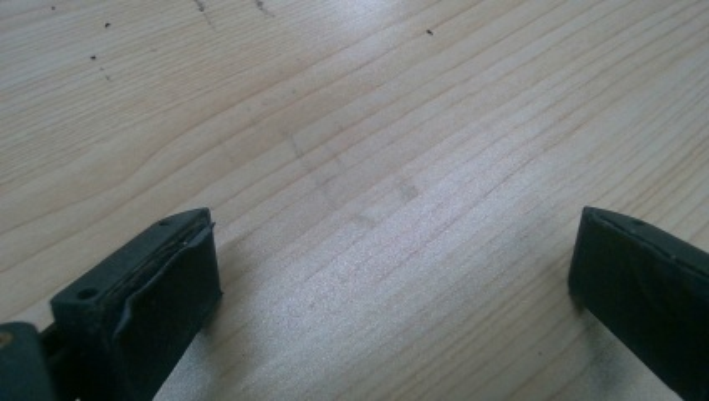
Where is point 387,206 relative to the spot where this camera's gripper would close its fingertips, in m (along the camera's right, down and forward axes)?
(0.000, -0.006, -0.005)

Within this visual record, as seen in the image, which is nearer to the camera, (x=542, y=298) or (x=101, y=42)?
(x=542, y=298)

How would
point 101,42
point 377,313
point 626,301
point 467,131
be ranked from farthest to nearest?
point 101,42
point 467,131
point 377,313
point 626,301

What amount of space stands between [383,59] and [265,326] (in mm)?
100

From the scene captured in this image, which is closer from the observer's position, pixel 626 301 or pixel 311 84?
pixel 626 301

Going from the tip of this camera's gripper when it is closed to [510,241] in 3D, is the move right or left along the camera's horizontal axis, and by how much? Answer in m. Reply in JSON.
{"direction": "right", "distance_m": 0.035}

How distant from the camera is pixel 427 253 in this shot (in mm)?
102

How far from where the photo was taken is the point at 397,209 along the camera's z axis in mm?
108

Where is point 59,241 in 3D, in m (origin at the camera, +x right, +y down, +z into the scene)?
(-0.087, 0.012, 0.105)

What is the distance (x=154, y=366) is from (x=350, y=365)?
0.148 feet

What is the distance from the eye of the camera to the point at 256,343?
9.3cm

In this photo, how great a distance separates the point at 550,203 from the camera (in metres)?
0.109

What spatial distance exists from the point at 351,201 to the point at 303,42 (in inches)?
2.73

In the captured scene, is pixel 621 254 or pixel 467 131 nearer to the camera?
pixel 621 254

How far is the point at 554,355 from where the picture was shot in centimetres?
9.1

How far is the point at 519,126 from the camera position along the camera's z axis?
0.395ft

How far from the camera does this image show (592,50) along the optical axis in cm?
13.5

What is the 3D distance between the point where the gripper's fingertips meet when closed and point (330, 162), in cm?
2.6

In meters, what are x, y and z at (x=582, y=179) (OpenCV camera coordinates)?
(0.071, -0.007, 0.112)

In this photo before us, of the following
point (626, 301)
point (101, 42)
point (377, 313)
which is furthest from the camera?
point (101, 42)

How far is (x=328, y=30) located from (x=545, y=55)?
82 mm

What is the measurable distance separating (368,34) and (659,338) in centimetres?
12.6

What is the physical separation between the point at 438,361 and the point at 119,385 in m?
0.068

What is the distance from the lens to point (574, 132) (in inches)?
4.69

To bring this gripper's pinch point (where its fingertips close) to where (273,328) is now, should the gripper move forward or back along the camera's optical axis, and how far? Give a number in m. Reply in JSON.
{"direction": "back", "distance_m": 0.019}

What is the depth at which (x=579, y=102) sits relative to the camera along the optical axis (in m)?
0.124

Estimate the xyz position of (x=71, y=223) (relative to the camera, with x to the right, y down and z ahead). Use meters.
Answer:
(-0.085, 0.007, 0.108)
